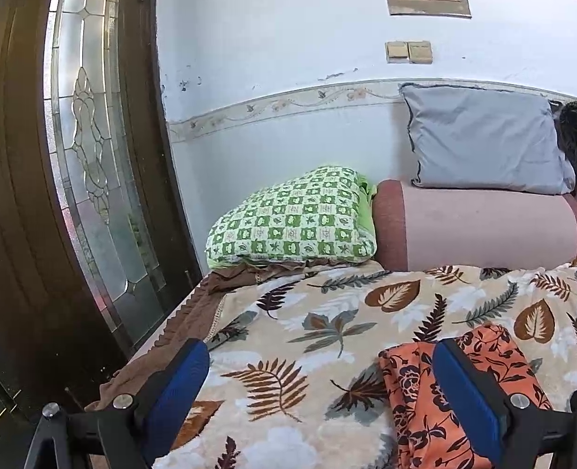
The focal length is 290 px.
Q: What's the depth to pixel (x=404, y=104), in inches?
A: 36.4 in.
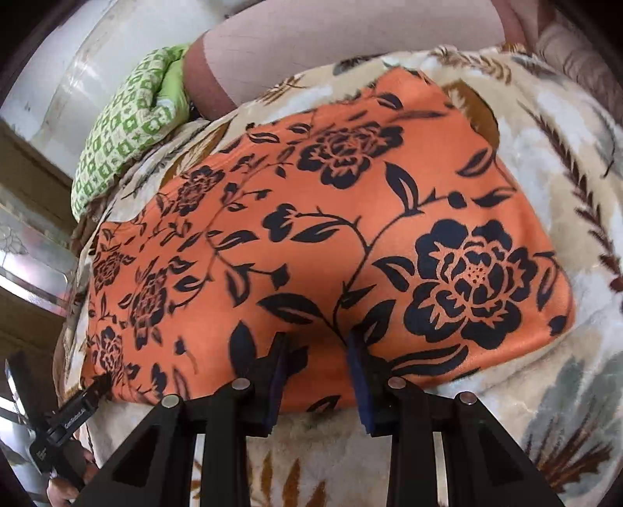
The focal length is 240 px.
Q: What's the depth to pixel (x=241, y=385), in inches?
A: 2.8 in.
